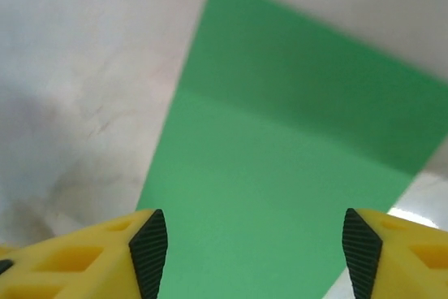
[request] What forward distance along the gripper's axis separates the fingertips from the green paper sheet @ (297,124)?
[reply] Approximately 40 mm.
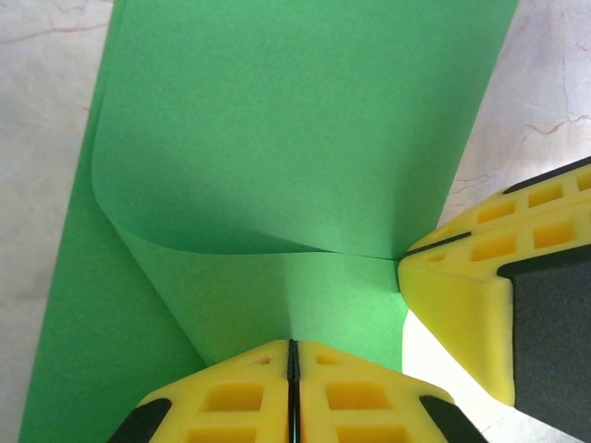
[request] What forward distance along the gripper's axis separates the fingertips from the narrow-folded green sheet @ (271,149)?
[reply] Approximately 10 mm.
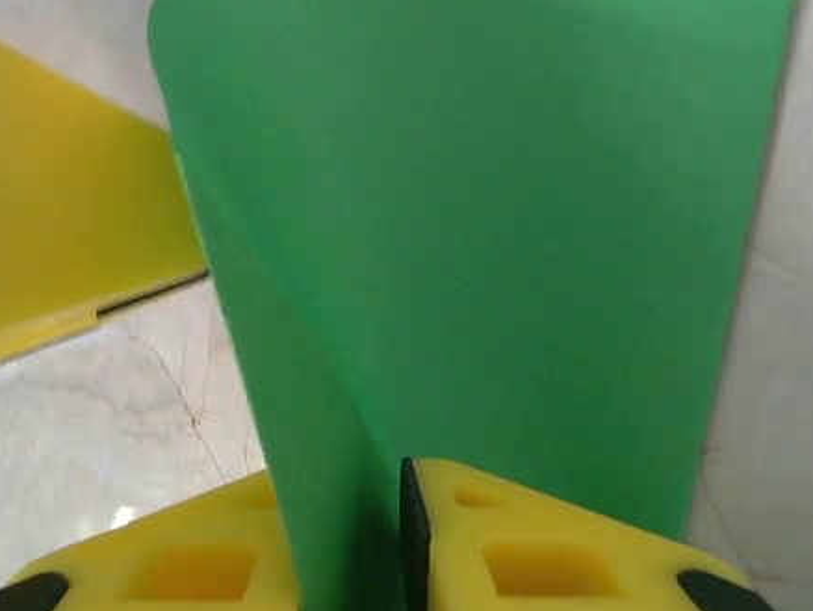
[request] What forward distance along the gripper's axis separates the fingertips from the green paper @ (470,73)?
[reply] Approximately 50 mm.
